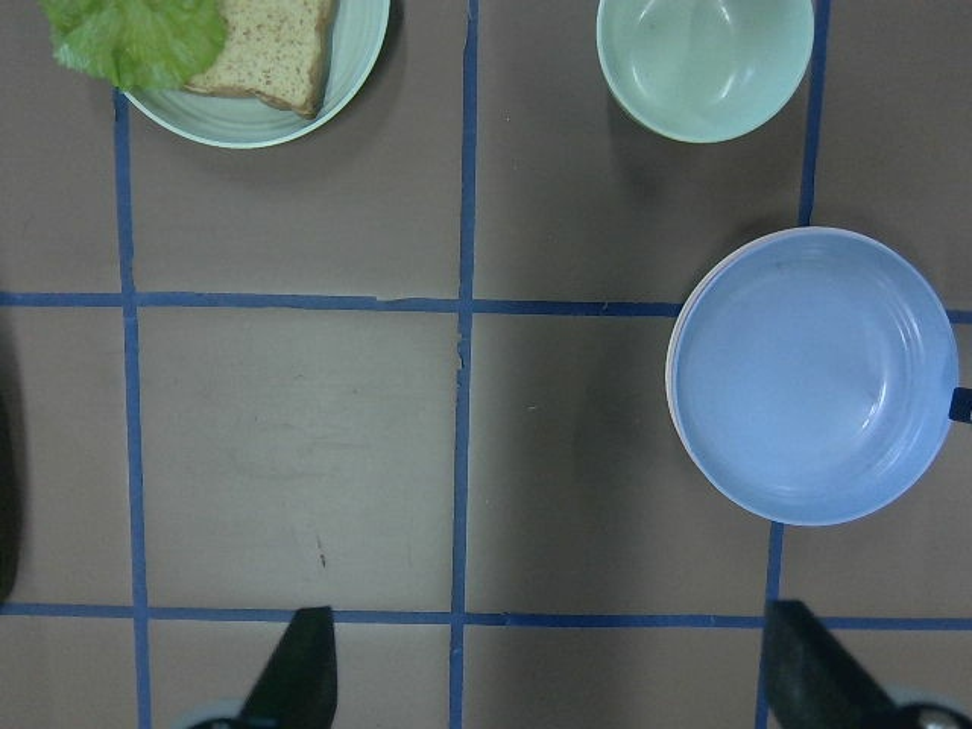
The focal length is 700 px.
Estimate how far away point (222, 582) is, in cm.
53.4
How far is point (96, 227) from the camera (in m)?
0.498
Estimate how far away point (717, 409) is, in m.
0.513
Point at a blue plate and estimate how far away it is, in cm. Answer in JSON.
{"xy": [811, 372], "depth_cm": 51.3}
